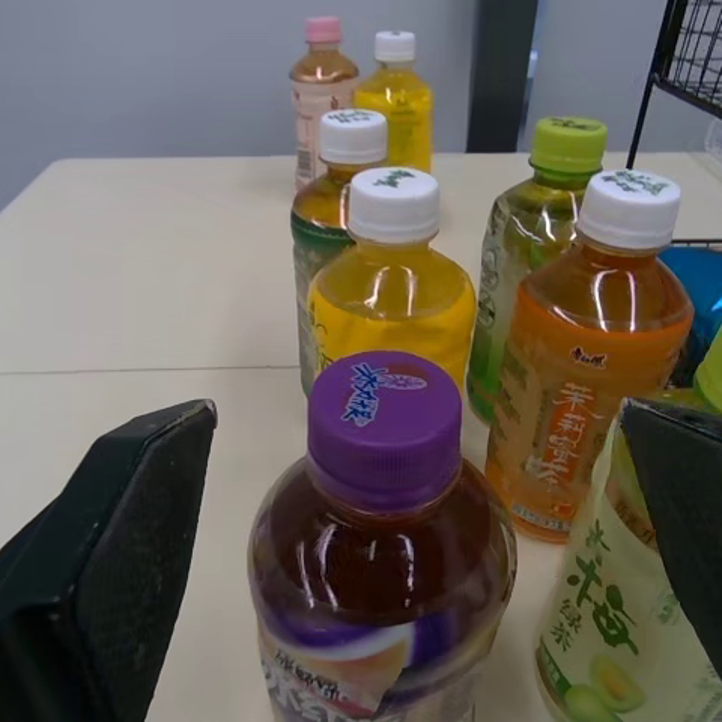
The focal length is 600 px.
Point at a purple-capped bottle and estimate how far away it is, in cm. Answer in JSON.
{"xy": [382, 528], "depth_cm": 12.4}
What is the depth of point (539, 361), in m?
0.215
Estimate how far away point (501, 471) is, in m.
0.258
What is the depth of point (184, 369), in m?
0.361
